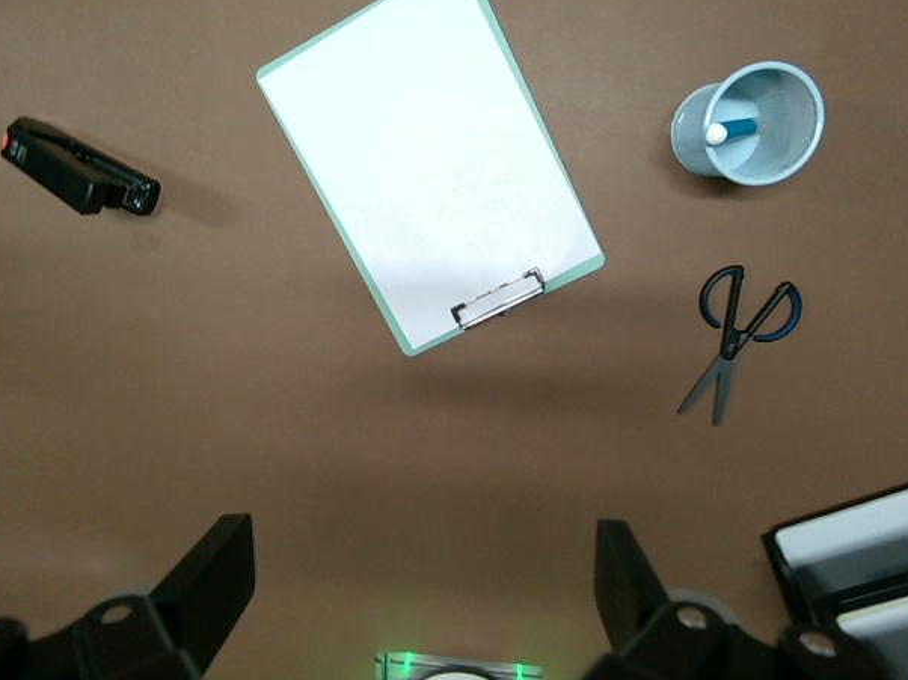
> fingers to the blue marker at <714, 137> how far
about 0.378 m
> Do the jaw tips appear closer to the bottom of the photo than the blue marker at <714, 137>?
yes
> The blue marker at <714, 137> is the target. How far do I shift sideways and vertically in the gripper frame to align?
right 0.194 m / up 0.162 m
